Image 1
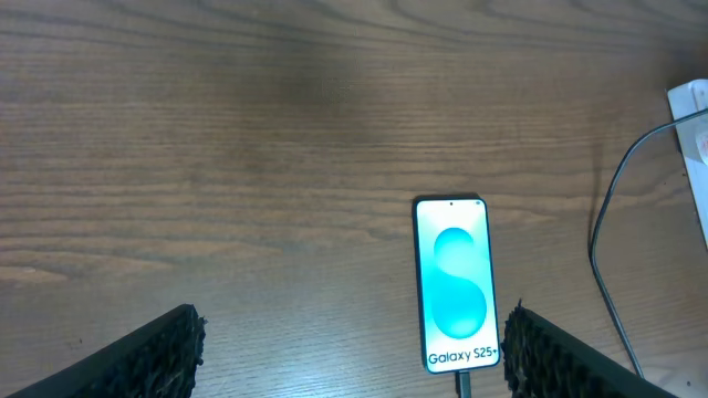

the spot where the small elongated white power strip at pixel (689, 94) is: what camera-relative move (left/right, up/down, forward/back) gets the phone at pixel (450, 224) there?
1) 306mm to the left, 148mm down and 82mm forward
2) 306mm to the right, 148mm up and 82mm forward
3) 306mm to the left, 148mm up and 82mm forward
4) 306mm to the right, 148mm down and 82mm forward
2) 306mm to the right, 148mm up and 82mm forward
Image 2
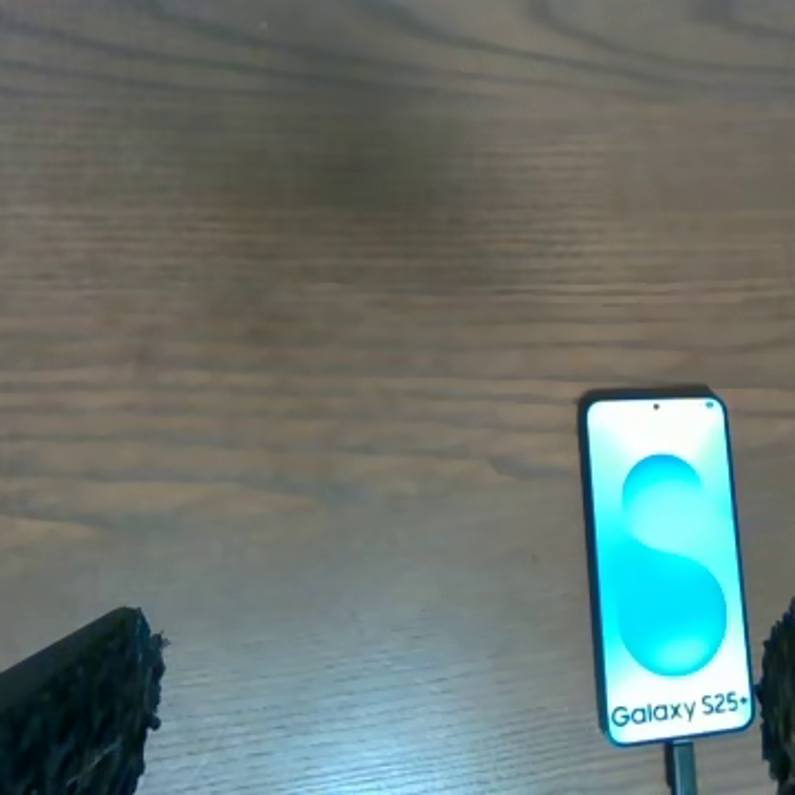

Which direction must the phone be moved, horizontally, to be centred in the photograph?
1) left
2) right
1) left
